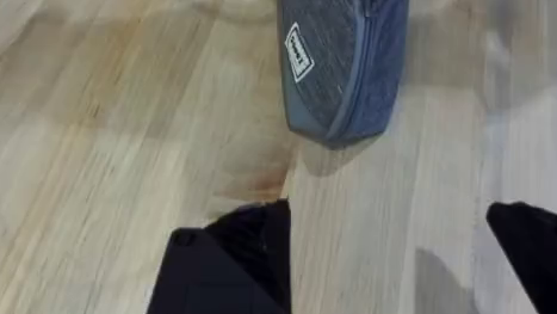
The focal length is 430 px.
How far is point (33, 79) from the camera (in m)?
0.323
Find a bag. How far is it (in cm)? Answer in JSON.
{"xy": [345, 6], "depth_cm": 26.0}
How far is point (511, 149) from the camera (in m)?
0.335
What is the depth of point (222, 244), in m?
0.114
